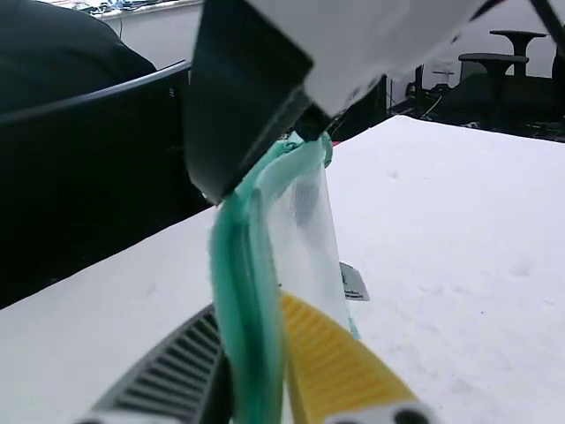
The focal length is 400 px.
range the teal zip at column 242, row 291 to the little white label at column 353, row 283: 32 centimeters
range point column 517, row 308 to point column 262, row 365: 33 centimeters
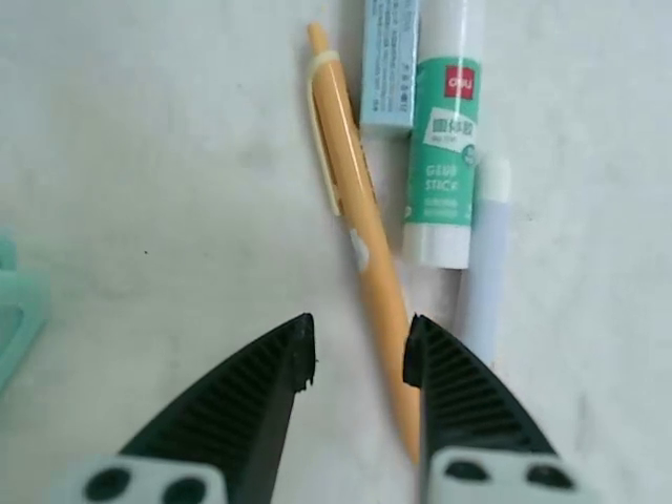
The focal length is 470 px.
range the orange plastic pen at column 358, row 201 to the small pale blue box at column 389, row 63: 4 centimeters
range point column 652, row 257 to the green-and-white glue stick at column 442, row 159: 8 centimeters
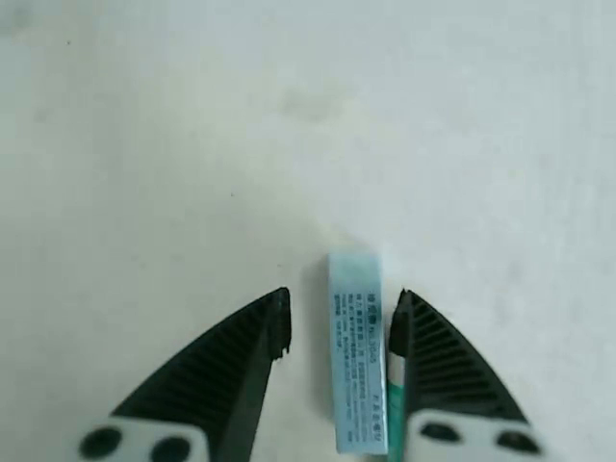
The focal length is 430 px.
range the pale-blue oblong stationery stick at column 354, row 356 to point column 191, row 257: 6 centimeters
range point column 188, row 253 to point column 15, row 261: 6 centimeters
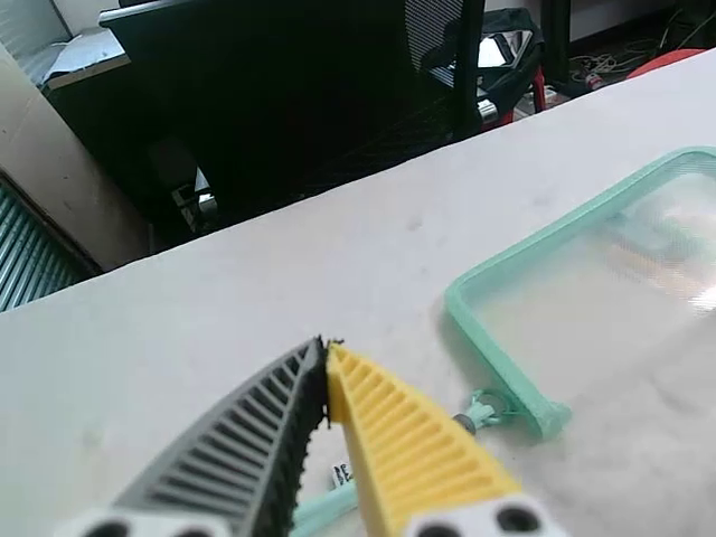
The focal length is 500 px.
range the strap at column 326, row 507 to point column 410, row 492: 20 centimeters
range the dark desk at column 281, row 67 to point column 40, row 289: 77 centimeters
